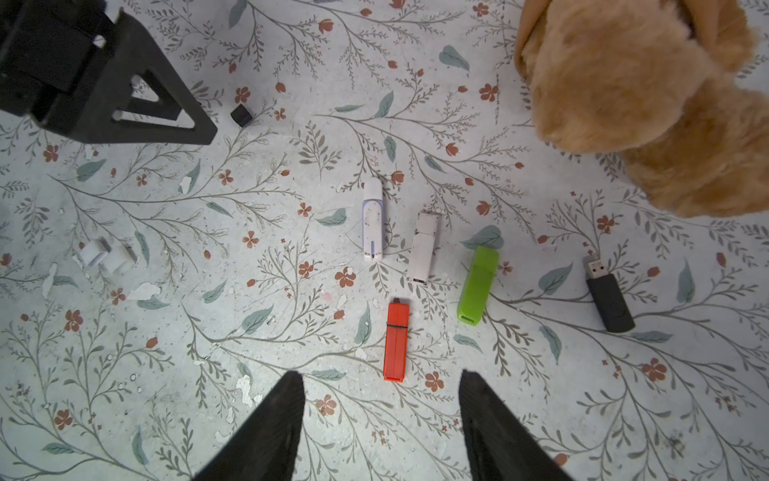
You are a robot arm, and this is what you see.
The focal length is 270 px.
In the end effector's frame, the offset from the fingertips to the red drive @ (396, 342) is 1.0 cm right, 7.7 cm down and 9.2 cm forward.
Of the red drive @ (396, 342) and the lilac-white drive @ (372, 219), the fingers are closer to the red drive.
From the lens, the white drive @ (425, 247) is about 22.1 cm away.
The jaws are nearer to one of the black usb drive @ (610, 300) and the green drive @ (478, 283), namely the green drive.
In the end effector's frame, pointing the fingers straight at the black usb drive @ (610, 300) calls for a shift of 17.2 cm right and 4.4 cm down.
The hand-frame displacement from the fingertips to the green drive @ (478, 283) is 7.5 cm right, 3.8 cm down and 11.2 cm forward.
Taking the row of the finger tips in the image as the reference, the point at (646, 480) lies below it.
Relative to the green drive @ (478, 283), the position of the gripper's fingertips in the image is lower.
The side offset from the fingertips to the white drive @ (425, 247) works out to 3.5 cm right.
